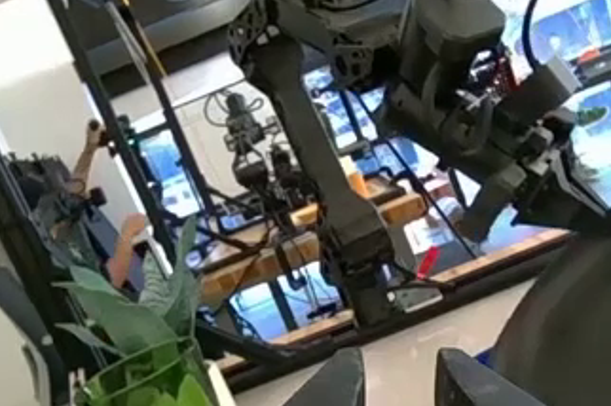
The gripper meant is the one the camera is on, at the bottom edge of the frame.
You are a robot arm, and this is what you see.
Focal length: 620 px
Prompt: How far is the potted plant beyond where the jaws currently end, along the gripper axis, in inches? Format: JSON
Response: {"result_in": 10.8}

Prompt: Which side would I find the potted plant on relative to my fingers, left or right? Format: JSON
Response: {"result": "left"}

Prompt: Along the gripper's own up/down axis, how far is the potted plant from the gripper's pointing line, in inches? Format: JSON Count down as positive.
Response: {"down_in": 6.8}

